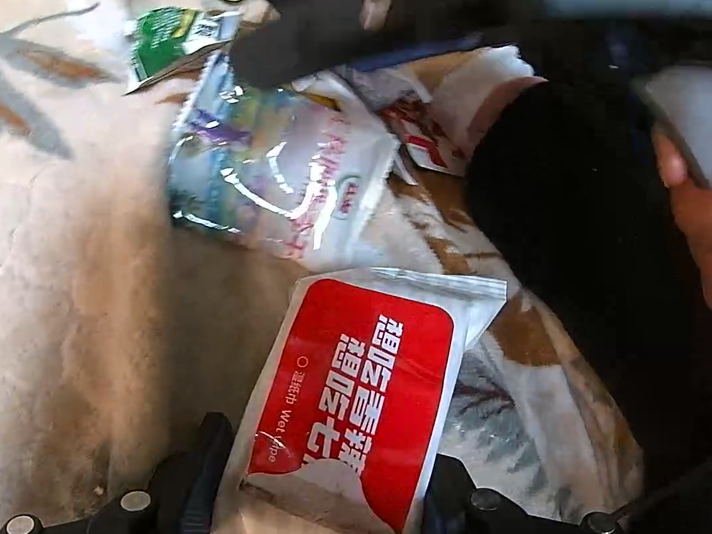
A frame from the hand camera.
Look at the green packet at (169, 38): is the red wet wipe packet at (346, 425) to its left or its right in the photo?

right

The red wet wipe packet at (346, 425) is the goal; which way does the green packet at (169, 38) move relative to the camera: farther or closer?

closer

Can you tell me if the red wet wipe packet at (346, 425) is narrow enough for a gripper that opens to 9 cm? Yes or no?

yes

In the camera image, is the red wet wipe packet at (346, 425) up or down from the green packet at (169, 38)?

down

